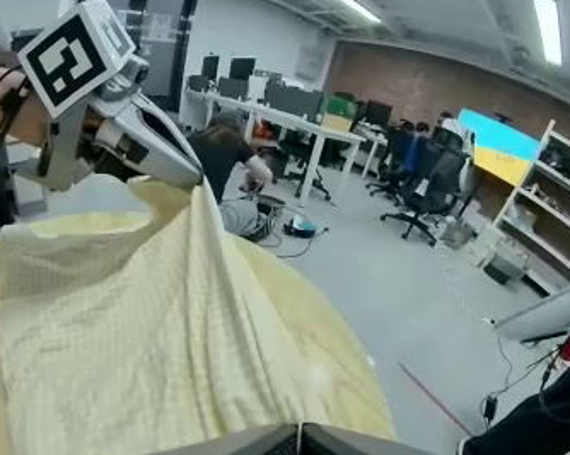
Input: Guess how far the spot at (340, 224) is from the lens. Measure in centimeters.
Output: 249.7
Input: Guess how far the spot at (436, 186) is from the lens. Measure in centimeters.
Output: 236.2
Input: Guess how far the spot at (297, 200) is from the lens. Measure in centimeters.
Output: 274.4
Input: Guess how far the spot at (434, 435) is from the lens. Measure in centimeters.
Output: 76.7
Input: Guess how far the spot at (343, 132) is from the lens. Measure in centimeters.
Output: 242.8
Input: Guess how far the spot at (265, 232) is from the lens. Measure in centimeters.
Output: 186.8
